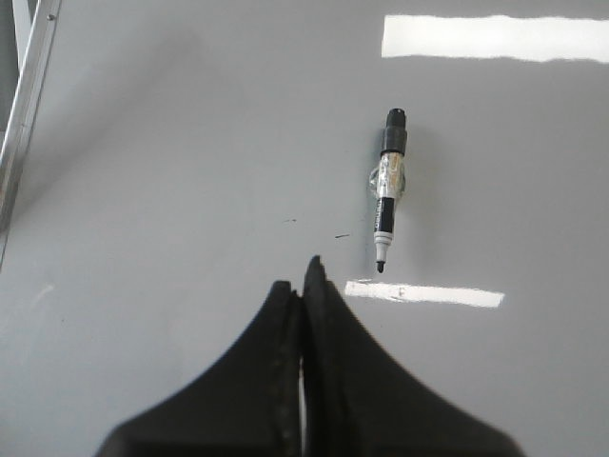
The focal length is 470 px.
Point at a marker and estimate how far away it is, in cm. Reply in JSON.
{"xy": [390, 182], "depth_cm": 36.6}
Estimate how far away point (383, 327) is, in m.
0.36
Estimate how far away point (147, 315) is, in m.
0.37
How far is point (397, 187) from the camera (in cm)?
36.9
